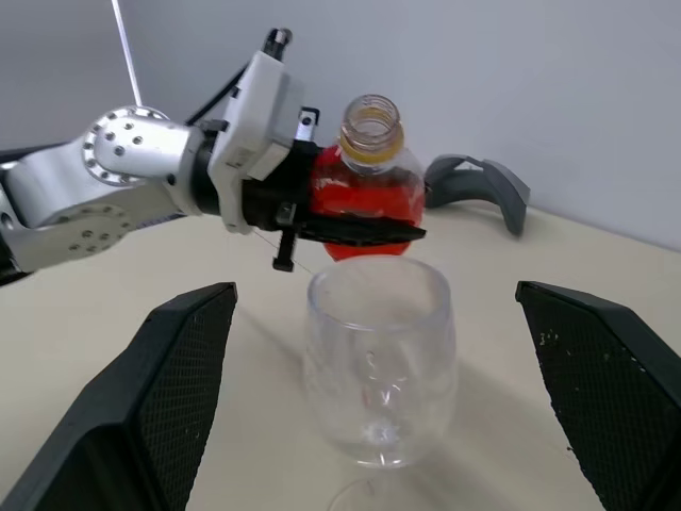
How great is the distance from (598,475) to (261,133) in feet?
0.540

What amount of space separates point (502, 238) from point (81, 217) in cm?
51.2

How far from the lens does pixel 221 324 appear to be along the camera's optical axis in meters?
0.091

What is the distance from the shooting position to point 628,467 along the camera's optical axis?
65 mm

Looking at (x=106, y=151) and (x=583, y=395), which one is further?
(x=106, y=151)

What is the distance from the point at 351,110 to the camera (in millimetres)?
203

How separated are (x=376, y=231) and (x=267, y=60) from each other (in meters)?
0.106

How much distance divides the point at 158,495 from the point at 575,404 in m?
0.074

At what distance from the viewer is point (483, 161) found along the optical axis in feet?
1.913

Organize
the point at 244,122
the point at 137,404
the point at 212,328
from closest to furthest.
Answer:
the point at 137,404
the point at 212,328
the point at 244,122

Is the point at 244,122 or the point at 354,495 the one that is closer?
the point at 244,122

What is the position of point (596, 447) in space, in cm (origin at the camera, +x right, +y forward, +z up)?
(4.6, 7.2, -3.4)

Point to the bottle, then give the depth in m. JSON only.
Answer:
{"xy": [369, 181], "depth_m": 0.222}

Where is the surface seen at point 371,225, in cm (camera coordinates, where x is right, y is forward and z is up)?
(2.1, 23.8, 1.6)

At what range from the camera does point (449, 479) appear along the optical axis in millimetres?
279

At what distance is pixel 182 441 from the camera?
6.8cm

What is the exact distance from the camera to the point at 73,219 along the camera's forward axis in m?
0.248

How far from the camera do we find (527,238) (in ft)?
1.903
